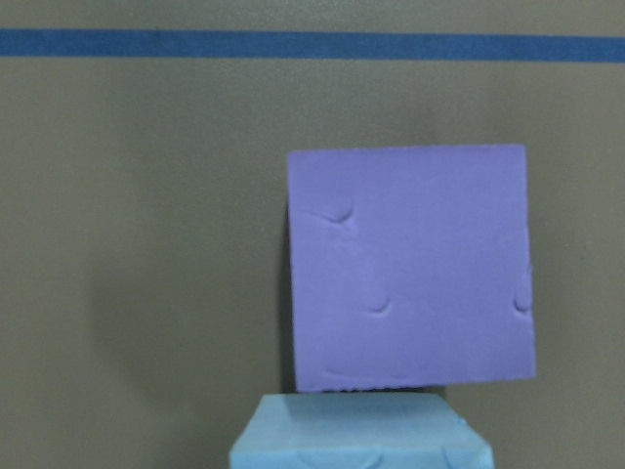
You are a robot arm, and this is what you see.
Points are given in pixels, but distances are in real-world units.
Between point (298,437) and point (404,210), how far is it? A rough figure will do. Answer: 6 centimetres
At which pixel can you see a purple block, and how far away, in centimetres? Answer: (410,269), 10 centimetres
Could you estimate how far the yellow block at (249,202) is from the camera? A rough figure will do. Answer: Yellow block not visible
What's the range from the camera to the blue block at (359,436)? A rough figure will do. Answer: 11 centimetres
